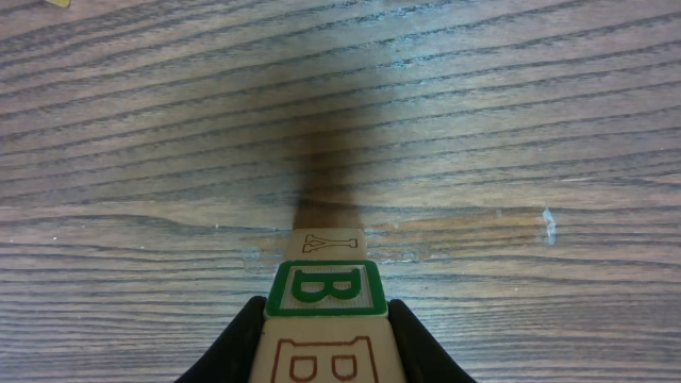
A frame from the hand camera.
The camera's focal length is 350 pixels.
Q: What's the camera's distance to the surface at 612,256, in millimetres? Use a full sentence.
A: From where the picture was taken, the surface at 612,256 is about 146 millimetres away.
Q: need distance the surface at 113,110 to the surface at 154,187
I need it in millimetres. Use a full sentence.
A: The 3D distance between the surface at 113,110 and the surface at 154,187 comes to 33 millimetres.
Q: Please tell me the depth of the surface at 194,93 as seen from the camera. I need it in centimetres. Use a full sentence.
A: The estimated depth of the surface at 194,93 from the camera is 13.1 centimetres.
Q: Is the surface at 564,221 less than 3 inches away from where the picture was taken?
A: nope
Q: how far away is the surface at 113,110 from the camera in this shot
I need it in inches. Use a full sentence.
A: From the viewpoint of this photo, the surface at 113,110 is 5.2 inches away.
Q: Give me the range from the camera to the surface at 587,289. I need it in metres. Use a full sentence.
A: The surface at 587,289 appears at a camera distance of 0.150 metres.
